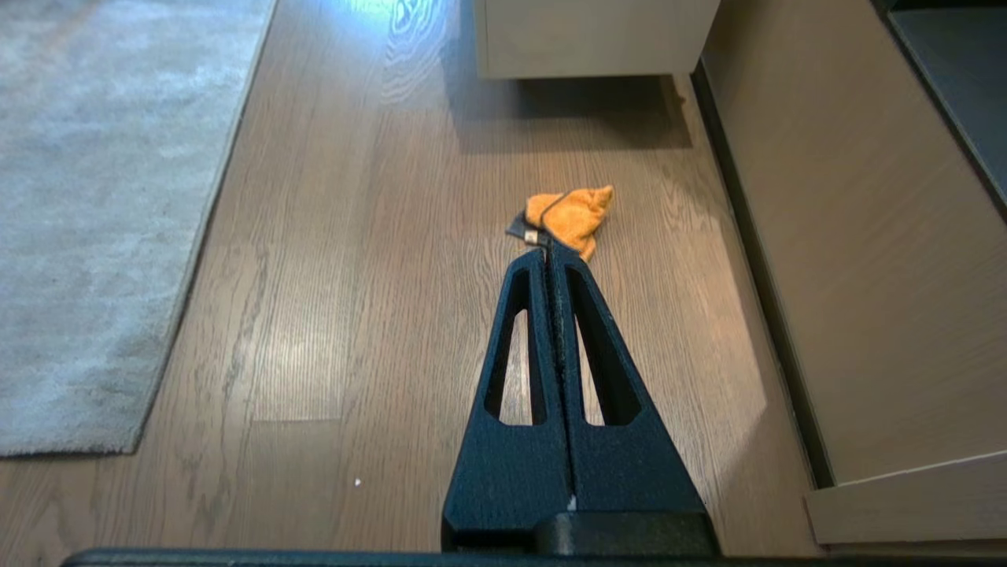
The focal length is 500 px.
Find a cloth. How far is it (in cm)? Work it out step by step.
Location: (569, 215)
Edges: (528, 198), (601, 225)
Size in pixels = √((601 - 528)² + (225 - 198)²) = 78 px
Real size ≈ 13.2 cm
Depth = focal length × real size / size in pixels = 500 × 13.2 / 78 = 84.6 cm
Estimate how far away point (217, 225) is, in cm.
87.3
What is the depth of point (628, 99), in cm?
102.0
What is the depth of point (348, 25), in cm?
113.2
